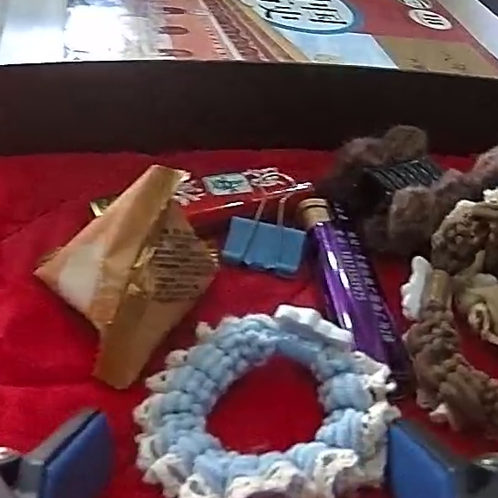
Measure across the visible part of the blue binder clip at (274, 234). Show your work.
True size: about 2.7 cm
Endpoints: (230, 224), (306, 242)
Size in pixels = sqrt((306 - 230)^2 + (242 - 224)^2) = 78 px
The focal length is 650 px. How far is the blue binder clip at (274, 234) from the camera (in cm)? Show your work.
Distance = focal length * true size / size in pixels = 650 * 2.7 / 78 = 22.5 cm
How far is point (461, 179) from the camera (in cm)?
22.4
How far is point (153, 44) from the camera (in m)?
0.32
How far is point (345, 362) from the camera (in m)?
0.17
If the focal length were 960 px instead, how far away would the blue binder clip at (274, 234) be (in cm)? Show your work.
Distance = focal length * true size / size in pixels = 960 * 2.7 / 78 = 33.2 cm
